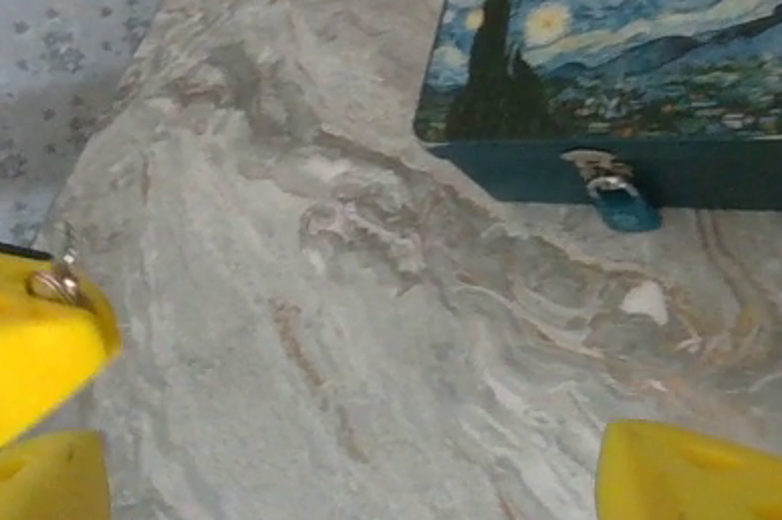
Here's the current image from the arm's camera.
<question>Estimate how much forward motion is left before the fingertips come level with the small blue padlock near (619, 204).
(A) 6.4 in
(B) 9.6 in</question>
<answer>B</answer>
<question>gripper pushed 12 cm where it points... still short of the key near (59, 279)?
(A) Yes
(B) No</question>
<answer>B</answer>
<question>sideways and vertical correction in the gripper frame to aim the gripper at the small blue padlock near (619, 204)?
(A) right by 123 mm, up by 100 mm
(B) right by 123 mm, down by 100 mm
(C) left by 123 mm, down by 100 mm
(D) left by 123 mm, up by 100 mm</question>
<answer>B</answer>
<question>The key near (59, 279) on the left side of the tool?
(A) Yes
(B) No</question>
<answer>A</answer>
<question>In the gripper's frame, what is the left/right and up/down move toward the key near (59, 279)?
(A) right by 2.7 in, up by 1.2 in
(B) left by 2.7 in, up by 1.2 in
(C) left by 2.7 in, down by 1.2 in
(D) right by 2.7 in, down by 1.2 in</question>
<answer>C</answer>
